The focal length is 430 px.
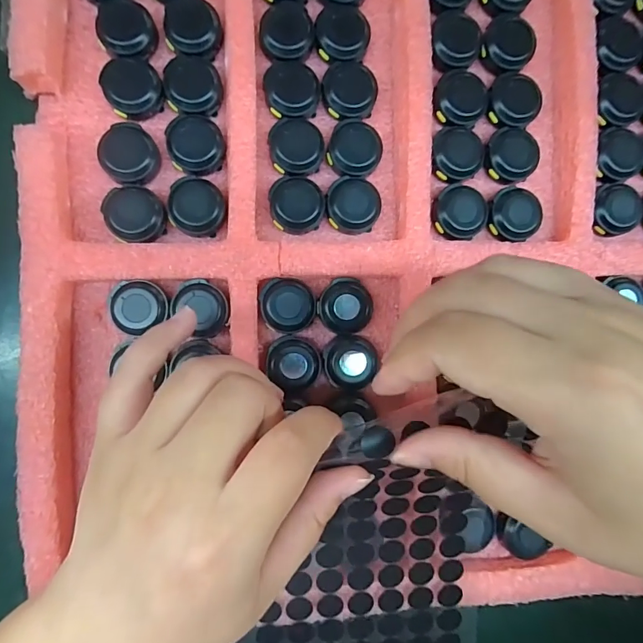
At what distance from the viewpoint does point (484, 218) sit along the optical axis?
0.240m

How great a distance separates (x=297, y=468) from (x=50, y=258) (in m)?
0.165

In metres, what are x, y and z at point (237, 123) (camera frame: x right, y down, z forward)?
(-0.045, -0.105, 0.226)

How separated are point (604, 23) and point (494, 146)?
98 mm

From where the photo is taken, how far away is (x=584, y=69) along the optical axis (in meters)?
0.242

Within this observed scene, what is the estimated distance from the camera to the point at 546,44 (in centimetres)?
25.4

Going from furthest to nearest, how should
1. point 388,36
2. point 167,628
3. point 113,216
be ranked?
point 388,36, point 113,216, point 167,628

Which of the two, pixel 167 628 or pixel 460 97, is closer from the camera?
pixel 167 628

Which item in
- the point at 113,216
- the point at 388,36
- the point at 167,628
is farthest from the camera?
the point at 388,36

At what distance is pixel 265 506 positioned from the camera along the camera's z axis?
0.137 meters

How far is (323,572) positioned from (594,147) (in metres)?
0.278

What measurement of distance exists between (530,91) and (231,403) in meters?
0.236

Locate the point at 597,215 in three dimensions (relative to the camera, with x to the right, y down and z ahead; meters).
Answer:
(0.160, -0.061, 0.246)

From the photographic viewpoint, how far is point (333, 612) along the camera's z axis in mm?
224

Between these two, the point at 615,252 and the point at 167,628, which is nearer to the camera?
the point at 167,628

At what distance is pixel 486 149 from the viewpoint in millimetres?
243

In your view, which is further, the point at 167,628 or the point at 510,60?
the point at 510,60

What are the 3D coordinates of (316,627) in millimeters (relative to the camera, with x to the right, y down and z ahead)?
(-2, 161, 224)

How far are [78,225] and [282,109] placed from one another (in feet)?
0.415

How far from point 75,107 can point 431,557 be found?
12.00 inches

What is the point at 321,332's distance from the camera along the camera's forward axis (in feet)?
0.793

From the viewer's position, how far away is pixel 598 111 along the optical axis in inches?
9.68

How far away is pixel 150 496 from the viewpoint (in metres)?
0.140
